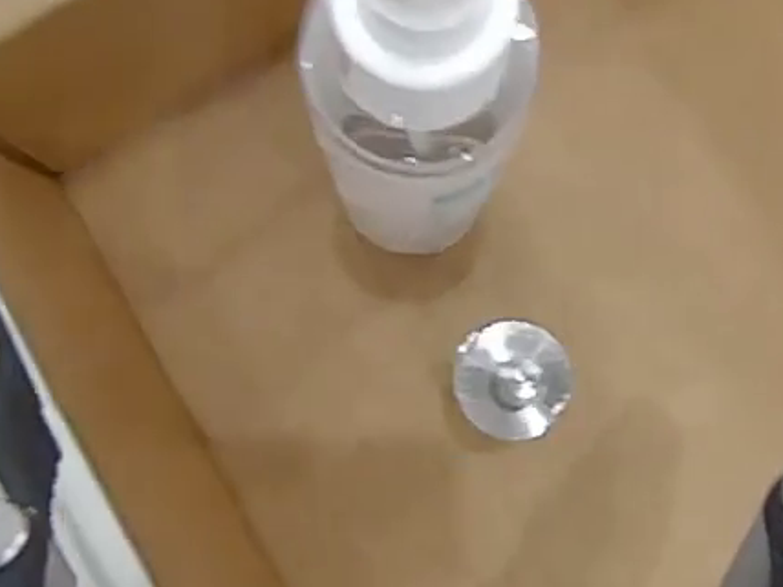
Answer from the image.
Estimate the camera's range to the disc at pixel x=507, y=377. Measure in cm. ~22.0 centimeters
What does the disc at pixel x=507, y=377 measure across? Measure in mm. ~31 millimeters
